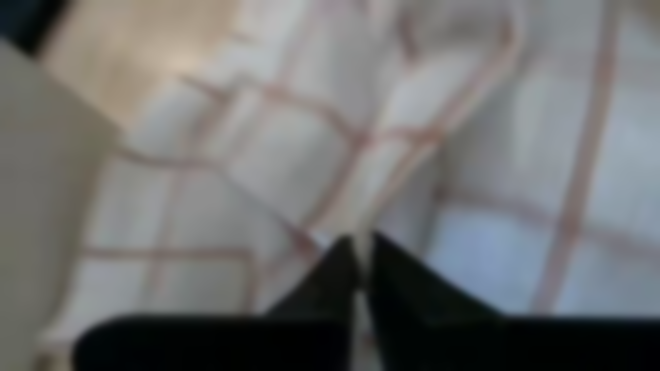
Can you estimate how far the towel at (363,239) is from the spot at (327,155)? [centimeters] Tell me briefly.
Estimated: 6.5 centimeters.
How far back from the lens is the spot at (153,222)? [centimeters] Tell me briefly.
Around 17.9 centimeters.
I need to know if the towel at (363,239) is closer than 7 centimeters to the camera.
no
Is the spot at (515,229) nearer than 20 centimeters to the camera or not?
yes
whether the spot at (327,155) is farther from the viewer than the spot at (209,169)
no
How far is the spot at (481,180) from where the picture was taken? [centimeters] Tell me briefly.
About 12.8 centimeters from the camera.
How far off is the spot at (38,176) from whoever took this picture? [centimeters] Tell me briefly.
Estimated at 16.9 centimeters.
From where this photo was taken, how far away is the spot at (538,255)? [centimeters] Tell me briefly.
Roughly 11.5 centimeters from the viewpoint.
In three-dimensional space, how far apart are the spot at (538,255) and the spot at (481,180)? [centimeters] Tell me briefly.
Just about 3.3 centimeters.
